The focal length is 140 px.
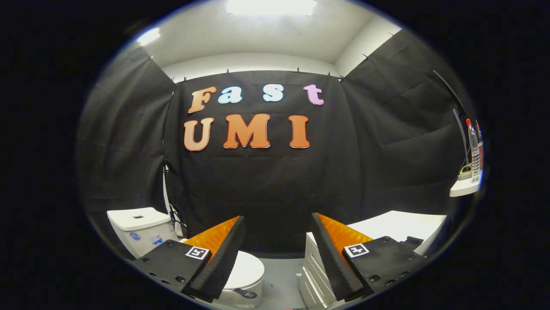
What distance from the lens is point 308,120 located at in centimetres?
117.5

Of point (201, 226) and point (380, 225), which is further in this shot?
point (201, 226)

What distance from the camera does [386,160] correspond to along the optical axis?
0.87 meters

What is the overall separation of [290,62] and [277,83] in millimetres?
648

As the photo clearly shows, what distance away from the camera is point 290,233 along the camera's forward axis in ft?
3.52

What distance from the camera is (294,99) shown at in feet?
3.88

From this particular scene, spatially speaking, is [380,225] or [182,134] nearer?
[380,225]

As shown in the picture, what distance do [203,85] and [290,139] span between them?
122.4 centimetres

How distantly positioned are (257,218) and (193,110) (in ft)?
4.44

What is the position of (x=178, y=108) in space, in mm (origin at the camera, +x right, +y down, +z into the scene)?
(-1099, -615, 1125)

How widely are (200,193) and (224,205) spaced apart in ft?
0.88

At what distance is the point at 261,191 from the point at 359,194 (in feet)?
2.91

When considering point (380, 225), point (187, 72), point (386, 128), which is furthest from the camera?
point (187, 72)

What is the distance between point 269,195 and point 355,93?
4.566 ft

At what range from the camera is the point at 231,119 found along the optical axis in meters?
1.15

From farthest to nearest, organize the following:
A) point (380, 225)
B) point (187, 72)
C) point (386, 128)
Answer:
point (187, 72) > point (386, 128) > point (380, 225)

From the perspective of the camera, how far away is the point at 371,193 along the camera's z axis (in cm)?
97.9

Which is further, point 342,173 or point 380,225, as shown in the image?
point 342,173

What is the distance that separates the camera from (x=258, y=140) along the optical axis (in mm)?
1138

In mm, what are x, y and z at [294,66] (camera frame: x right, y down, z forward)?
(193, -1330, 1395)

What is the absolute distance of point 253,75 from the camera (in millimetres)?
1214

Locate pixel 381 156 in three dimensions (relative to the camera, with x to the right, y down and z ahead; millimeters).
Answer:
(853, -11, 921)

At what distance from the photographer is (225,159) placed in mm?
1118
